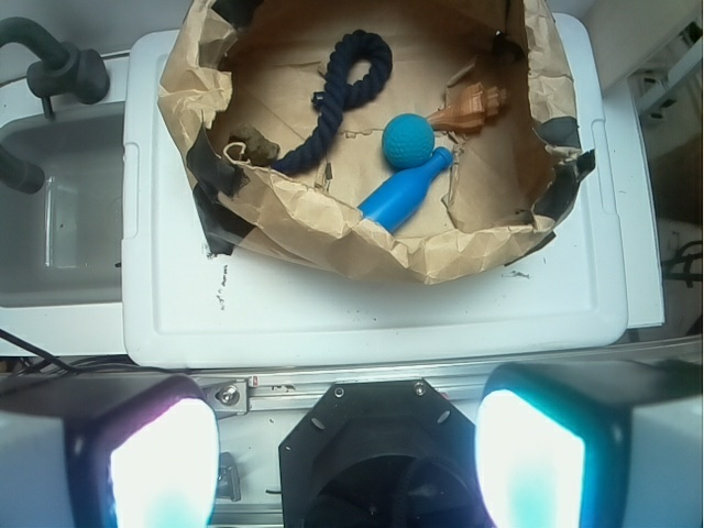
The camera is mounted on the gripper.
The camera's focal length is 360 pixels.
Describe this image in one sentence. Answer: Seen from above, an open, crumpled brown paper container on a white plastic surface holds a dark blue rope, a teal ball, a blue bottle, an orange-brown shell-like object and a small brownish lump, with a grey sink to the left and parts of the gripper at the bottom.
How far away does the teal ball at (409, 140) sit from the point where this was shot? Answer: It's roughly 27.5 centimetres from the lens.
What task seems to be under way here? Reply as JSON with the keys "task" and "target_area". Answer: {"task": "possibly picking up or placing objects with a gripper", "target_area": "open brown paper container"}
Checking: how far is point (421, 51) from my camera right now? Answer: About 30.2 centimetres from the camera.
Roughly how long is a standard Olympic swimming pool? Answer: 50 metres
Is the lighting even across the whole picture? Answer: No, there are very bright, washed-out patches near the bottom left and bottom right.
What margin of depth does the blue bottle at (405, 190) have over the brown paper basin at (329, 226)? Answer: Something like 9.4 centimetres.
